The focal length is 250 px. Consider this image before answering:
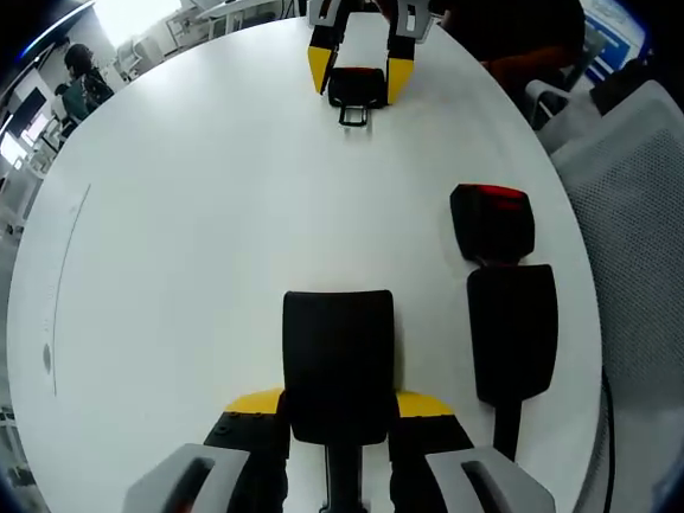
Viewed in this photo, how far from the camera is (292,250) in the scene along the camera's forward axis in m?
0.152

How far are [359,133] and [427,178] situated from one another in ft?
0.215

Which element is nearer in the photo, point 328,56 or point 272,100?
point 328,56

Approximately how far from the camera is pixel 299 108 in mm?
200

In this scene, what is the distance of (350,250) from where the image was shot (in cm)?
15.0

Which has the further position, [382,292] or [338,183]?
[338,183]

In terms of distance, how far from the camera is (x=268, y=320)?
138mm

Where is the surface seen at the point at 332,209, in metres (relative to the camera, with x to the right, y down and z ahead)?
(-0.006, -0.031, 0.160)

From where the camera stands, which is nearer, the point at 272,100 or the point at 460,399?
the point at 460,399

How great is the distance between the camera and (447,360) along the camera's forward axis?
125 millimetres

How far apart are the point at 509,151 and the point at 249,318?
0.814 ft

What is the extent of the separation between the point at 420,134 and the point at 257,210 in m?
0.141

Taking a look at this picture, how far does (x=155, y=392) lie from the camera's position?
12.3 cm

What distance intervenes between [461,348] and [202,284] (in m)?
0.168

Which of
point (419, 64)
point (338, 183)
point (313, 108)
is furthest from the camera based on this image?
point (419, 64)

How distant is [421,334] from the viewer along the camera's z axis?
0.131 meters

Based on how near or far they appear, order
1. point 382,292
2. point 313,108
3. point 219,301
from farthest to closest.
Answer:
point 313,108
point 219,301
point 382,292

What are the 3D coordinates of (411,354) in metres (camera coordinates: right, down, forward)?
(0.039, 0.054, 0.128)

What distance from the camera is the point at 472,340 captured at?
0.125 meters

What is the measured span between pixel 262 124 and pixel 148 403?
24.9 centimetres

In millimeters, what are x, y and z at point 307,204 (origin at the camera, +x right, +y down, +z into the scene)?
(-23, -35, 163)

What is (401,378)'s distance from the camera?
124 mm

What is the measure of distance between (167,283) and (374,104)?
8.66 inches
